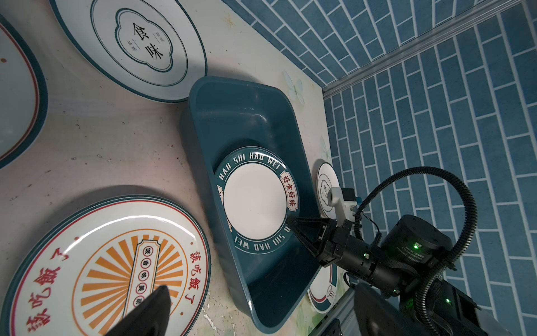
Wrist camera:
- Which side edge of the frame is the top plate seen at (x=140, y=35) farthest from: right or left?
= right
- If the top plate seen at (x=140, y=35) were knocked straight sideways toward the farther of the photo's left and right edges, which edge would it head for, right or left?
= right
